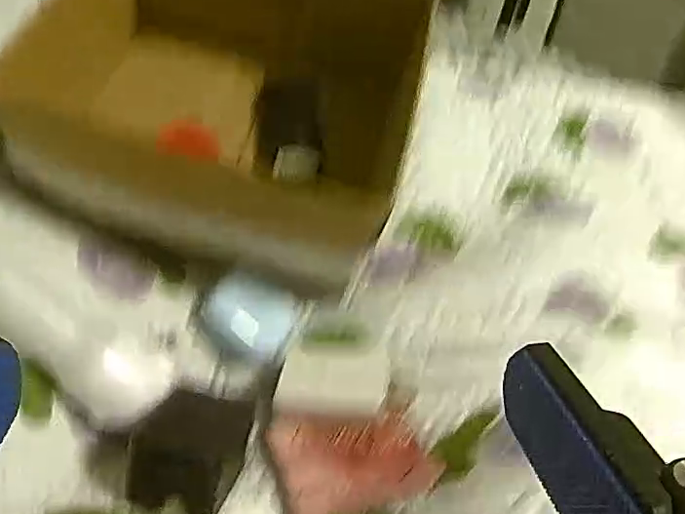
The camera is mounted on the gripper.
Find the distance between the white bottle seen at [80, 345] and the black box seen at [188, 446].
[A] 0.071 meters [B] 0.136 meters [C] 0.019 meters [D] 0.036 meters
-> A
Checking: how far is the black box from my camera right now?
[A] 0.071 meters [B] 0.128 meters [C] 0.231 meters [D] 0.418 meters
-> C
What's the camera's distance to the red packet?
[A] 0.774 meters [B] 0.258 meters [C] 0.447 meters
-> B
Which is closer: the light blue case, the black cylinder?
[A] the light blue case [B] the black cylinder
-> A
